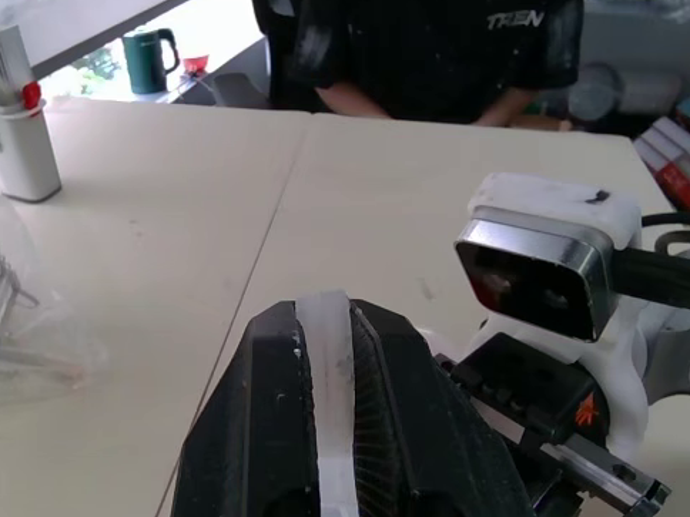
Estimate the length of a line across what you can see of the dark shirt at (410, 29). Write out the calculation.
Actual span: about 47.1 cm
Edge pixels: (298, 29), (582, 29)
Span in pixels = 582 - 298 = 284 px
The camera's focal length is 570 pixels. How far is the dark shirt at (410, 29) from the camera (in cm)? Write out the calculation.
Depth = focal length * actual span / span in pixels = 570 * 47.1 / 284 = 94.5 cm
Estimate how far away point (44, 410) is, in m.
0.373
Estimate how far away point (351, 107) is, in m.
1.034
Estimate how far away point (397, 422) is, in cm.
6.5
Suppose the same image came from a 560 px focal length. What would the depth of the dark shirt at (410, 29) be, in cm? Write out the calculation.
Depth = focal length * actual span / span in pixels = 560 * 47.1 / 284 = 92.9 cm
